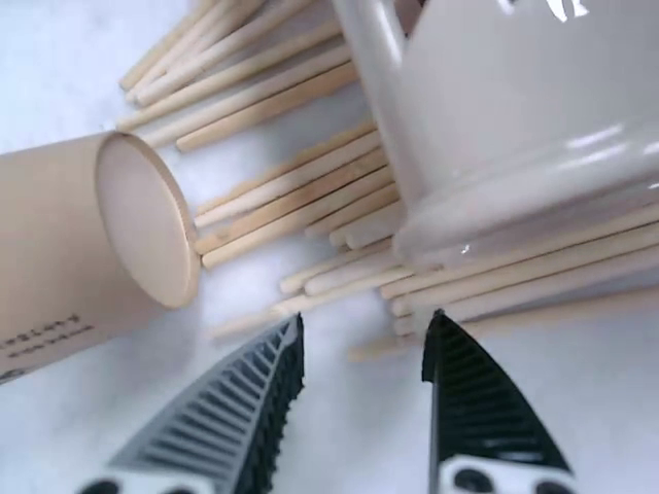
### What is the depth value of pixel column 25, row 248?
approximately 10.9 cm

### How far from the camera would you say pixel column 216, row 273 is?
approximately 16.1 cm

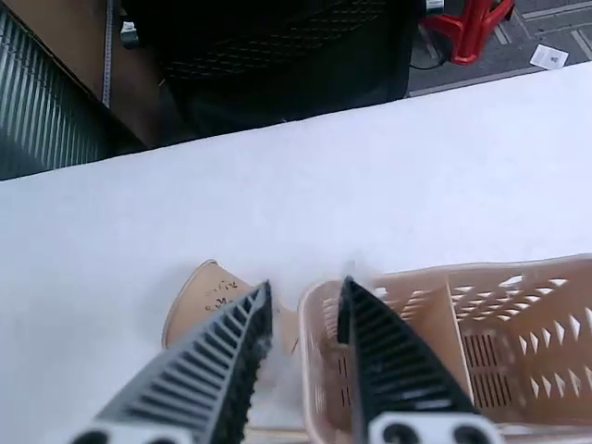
### What is the depth value of pixel column 332, row 203?
approximately 38.2 cm

### How far from the camera would you say pixel column 187, row 423 is?
approximately 8.0 cm

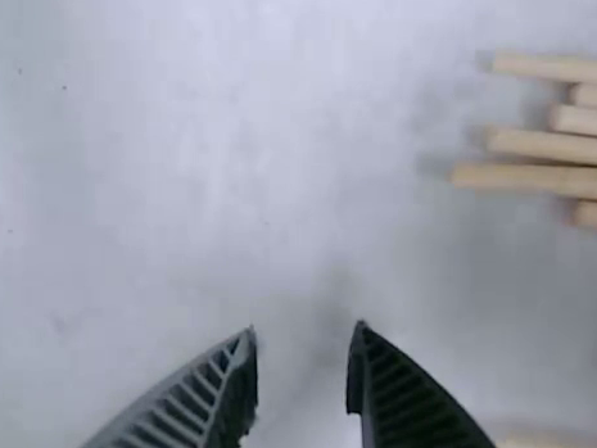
### What is the depth value of pixel column 582, row 71?
approximately 13.5 cm

### How far from the camera would you say pixel column 451, row 141 is?
approximately 14.7 cm

